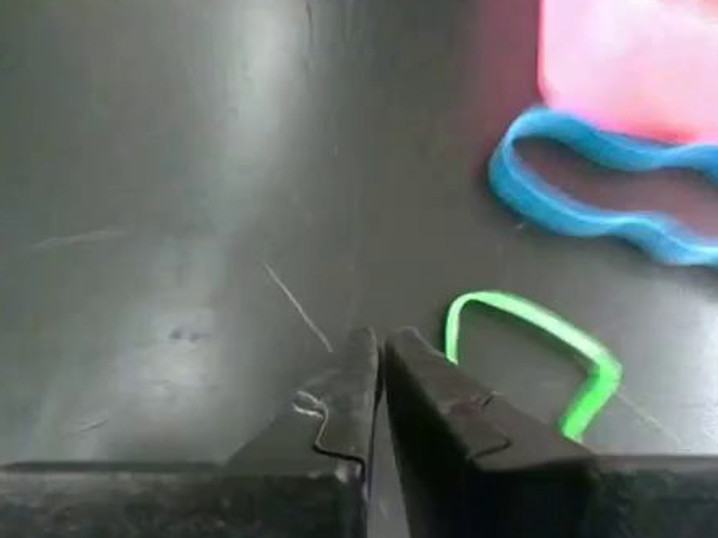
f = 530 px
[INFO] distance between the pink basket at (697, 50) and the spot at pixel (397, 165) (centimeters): 14.7
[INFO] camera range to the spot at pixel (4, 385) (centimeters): 16.0
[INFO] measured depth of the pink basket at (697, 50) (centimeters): 23.1
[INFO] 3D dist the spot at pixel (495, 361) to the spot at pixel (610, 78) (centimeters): 12.8
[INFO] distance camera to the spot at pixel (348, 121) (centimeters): 20.2
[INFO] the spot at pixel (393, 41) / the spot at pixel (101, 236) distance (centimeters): 13.7
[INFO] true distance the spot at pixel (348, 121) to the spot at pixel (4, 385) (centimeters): 14.8
